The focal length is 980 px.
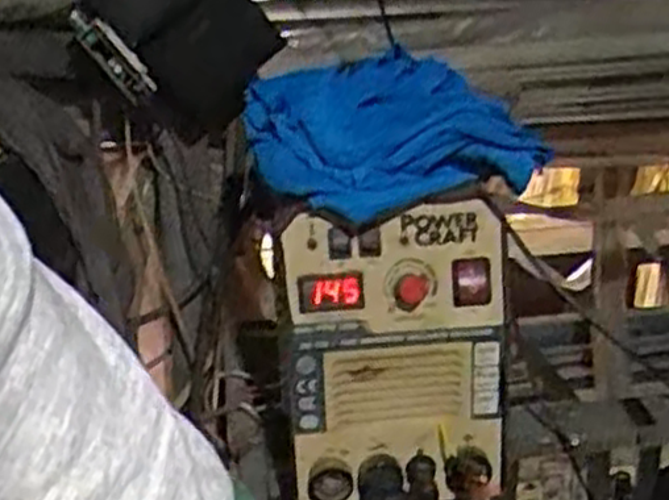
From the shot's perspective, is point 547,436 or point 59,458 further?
point 547,436

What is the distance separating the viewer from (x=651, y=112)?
3.886ft

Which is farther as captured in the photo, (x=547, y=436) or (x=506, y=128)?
(x=547, y=436)

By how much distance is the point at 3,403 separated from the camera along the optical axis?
0.701 ft

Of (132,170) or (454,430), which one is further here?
(132,170)

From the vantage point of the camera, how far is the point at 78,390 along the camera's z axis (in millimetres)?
229

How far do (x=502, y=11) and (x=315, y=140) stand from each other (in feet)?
1.986

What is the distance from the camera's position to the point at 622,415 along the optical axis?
2.824ft

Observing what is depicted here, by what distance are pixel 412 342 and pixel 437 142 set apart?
0.139 meters

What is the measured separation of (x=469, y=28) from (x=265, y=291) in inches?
15.75

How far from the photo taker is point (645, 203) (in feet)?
4.741

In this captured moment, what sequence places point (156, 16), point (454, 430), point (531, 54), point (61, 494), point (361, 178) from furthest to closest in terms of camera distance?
1. point (531, 54)
2. point (156, 16)
3. point (454, 430)
4. point (361, 178)
5. point (61, 494)

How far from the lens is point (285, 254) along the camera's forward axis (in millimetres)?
644

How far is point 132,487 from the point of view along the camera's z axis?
229 millimetres

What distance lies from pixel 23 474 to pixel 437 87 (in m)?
0.535

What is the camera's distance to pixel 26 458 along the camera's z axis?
21.4cm

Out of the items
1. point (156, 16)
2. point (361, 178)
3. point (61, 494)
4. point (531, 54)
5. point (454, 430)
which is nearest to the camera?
point (61, 494)

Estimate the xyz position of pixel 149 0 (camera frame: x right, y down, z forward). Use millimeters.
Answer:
(-148, -200, 796)

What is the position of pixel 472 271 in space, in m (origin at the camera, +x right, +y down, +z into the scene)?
(0.094, 0.015, 0.667)

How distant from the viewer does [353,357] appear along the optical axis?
67.6 cm

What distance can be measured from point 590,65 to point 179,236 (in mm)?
547

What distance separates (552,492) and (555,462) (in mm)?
27

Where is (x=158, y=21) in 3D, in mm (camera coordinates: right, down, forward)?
(-143, -186, 806)
